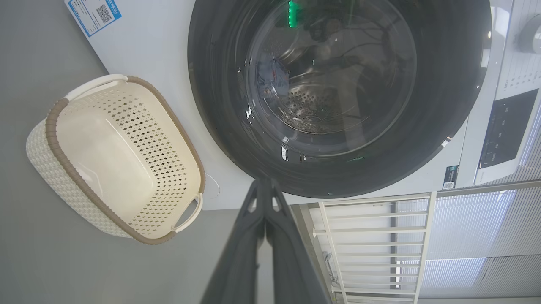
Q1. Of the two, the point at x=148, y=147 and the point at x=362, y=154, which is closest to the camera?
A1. the point at x=362, y=154

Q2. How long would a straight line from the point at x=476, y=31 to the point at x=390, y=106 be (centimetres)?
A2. 14.3 centimeters

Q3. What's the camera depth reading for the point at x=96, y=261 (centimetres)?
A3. 35.6 centimeters

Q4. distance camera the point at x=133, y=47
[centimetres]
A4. 38.3 centimeters

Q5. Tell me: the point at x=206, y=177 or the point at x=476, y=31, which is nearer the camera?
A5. the point at x=476, y=31

